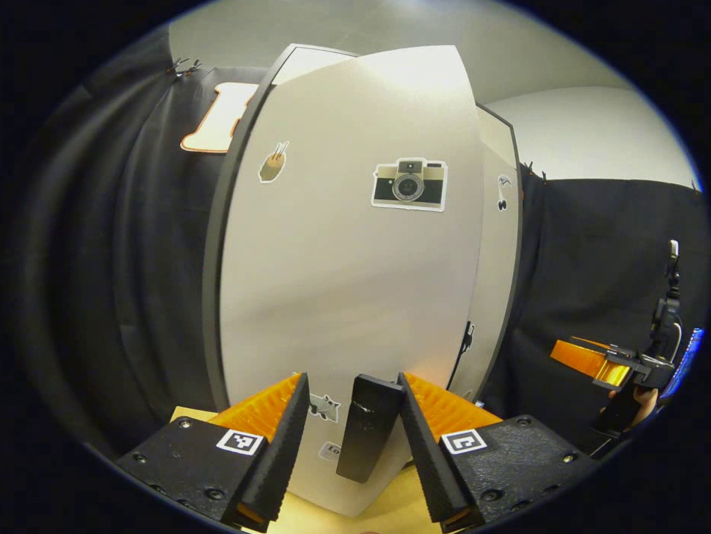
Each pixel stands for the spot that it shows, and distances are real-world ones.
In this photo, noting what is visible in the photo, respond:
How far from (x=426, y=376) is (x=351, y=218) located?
12.1cm

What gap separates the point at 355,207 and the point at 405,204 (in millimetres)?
31

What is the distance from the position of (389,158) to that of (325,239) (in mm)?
70

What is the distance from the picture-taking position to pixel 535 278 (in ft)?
2.908

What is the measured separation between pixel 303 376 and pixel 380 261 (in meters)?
0.092

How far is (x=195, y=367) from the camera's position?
54.2 centimetres

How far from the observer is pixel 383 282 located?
13.9 cm

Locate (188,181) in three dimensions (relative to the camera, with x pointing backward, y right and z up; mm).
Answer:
(-496, -443, 260)

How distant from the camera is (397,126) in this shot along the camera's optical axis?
0.435 feet

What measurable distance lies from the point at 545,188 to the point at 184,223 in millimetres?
1526

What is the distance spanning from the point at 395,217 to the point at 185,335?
0.684 meters

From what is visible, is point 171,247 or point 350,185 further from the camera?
point 171,247

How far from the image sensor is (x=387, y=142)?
0.442 ft

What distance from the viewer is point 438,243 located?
0.129m

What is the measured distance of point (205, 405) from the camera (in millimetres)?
547

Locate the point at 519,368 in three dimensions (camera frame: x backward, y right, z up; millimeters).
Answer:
(-816, 737, -514)

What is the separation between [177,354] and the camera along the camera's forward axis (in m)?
0.525

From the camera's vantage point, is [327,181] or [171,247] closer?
[327,181]

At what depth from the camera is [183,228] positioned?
0.509m

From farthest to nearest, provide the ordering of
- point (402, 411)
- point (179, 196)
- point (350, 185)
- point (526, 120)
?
point (526, 120), point (179, 196), point (350, 185), point (402, 411)

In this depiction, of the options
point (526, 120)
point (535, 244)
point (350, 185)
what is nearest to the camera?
point (350, 185)

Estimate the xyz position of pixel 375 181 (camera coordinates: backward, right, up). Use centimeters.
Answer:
(-13.8, 1.2, 5.9)

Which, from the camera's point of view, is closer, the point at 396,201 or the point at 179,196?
the point at 396,201
